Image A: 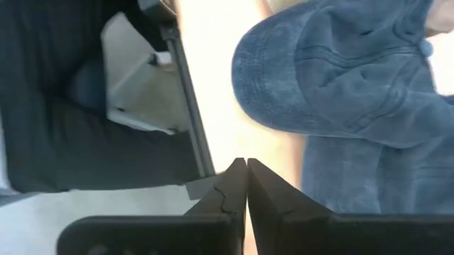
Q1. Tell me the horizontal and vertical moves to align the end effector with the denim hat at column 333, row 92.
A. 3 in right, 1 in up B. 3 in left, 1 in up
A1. A. 3 in right, 1 in up

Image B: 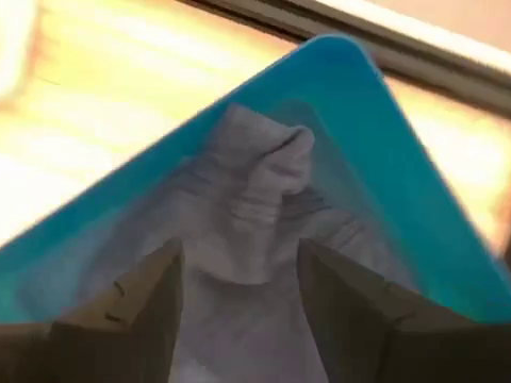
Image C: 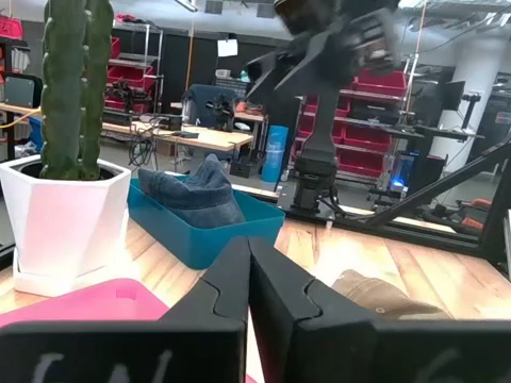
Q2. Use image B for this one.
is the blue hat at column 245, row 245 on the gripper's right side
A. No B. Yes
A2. B. Yes

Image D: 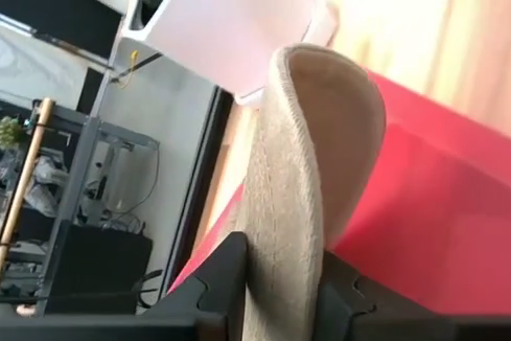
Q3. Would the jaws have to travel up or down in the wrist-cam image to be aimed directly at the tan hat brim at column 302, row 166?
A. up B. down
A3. A. up

